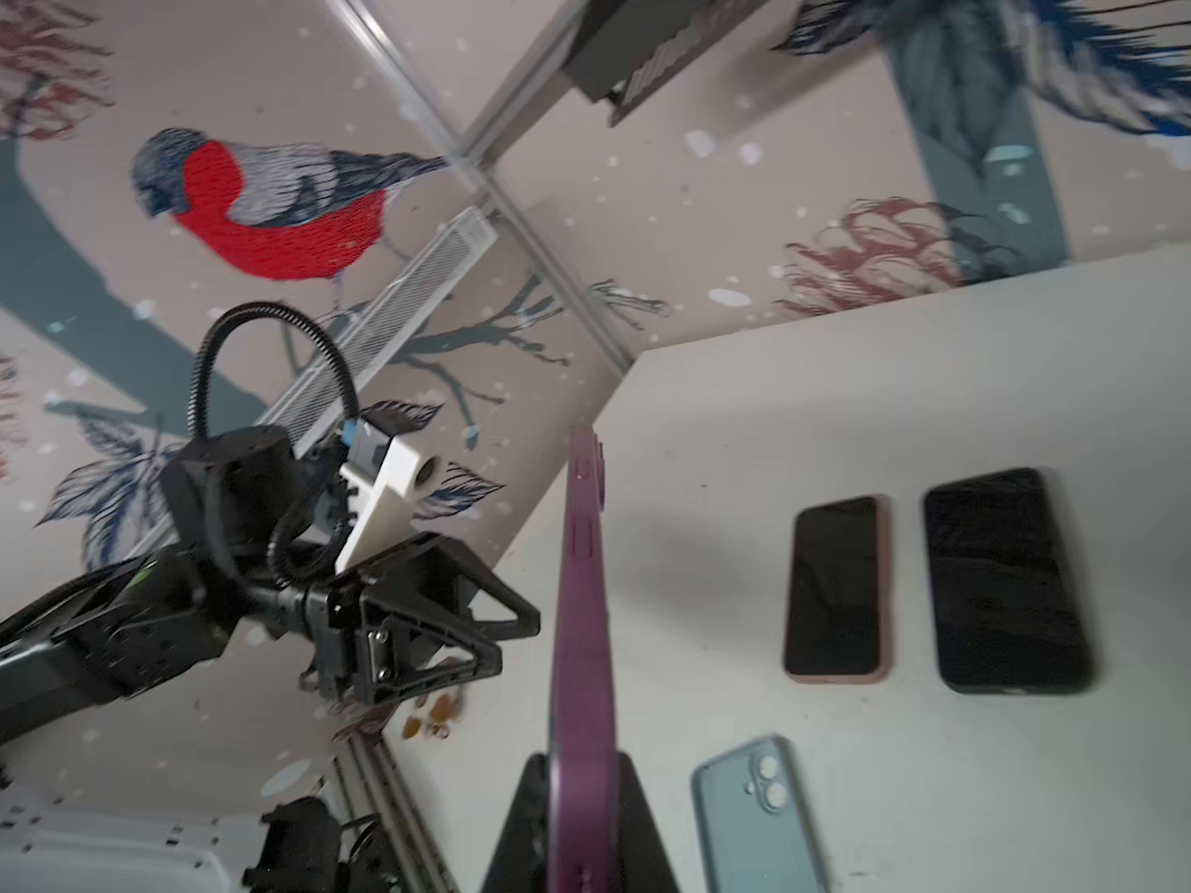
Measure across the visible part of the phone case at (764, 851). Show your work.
Physical size: about 7.2 cm
Edges: (704, 861), (811, 844)
Size in the image = sqrt((811 - 704)^2 + (861 - 844)^2) = 108 px
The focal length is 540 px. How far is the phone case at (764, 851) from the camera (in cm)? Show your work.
Depth = focal length * physical size / size in the image = 540 * 7.2 / 108 = 36.0 cm
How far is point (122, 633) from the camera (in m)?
0.310
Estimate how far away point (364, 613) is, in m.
0.281
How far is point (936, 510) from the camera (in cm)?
40.1
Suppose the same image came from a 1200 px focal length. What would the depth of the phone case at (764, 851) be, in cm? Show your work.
Depth = focal length * physical size / size in the image = 1200 * 7.2 / 108 = 80.0 cm
